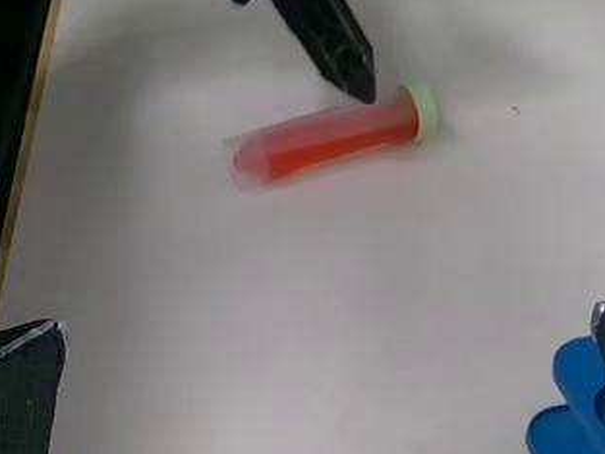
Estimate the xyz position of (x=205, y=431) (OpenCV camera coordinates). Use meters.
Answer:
(-0.037, 0.079, 0.290)

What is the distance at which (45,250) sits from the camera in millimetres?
379

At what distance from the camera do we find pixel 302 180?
41.3 centimetres

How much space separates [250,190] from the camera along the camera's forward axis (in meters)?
0.408

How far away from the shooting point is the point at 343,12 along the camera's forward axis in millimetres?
401

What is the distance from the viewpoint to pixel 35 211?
0.405 m

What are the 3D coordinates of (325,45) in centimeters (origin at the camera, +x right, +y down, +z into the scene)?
(1.2, -9.3, 40.6)

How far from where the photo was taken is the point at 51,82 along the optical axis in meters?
0.522

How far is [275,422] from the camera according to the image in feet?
0.960

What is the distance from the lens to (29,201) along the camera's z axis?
412 millimetres

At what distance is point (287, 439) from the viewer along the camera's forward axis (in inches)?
11.26

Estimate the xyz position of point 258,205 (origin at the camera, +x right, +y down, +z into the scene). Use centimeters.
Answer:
(-2.3, -1.1, 39.8)

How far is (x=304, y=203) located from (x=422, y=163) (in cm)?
7.1
